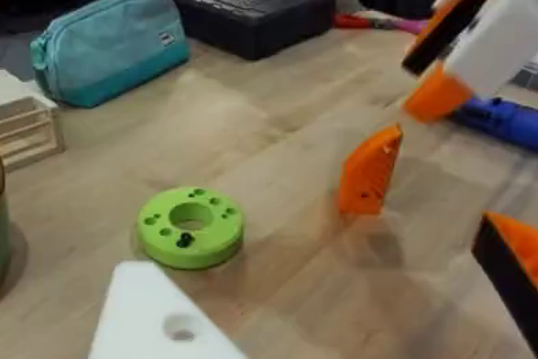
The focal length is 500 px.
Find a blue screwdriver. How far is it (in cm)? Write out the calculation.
Position in the image: (533, 126)
Edge pixels: (521, 147), (532, 107)
Size in pixels = sqrt((532 - 521)^2 + (147 - 107)^2) = 41 px
Actual size: about 4.8 cm
Depth = focal length * actual size / size in pixels = 500 * 4.8 / 41 = 58.5 cm
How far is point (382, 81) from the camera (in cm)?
71.7
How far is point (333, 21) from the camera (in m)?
0.878
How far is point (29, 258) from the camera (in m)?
0.395
